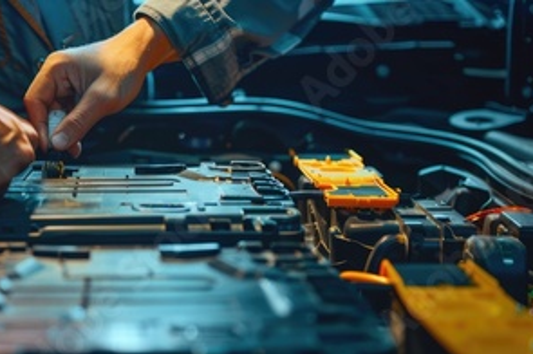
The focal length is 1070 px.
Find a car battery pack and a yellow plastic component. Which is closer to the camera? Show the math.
Car battery pack: pixel (136, 204), depth: about 107.1 cm
Yellow plastic component: pixel (347, 181), depth: about 118.4 cm
Depths: 107.1 < 118.4
Closer: car battery pack
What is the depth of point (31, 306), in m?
0.874
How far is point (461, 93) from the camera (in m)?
1.654
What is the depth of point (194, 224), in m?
1.019
